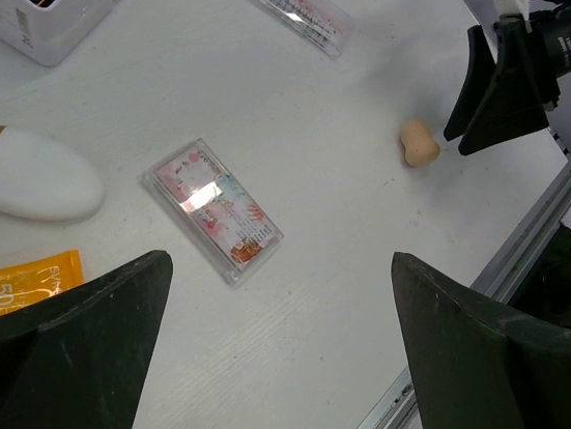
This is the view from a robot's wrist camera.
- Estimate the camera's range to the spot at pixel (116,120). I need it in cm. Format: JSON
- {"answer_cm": 34}
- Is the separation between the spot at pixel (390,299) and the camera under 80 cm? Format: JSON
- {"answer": true}
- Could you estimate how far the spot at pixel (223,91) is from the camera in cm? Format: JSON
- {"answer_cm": 40}
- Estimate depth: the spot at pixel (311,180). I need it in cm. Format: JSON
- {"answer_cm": 41}
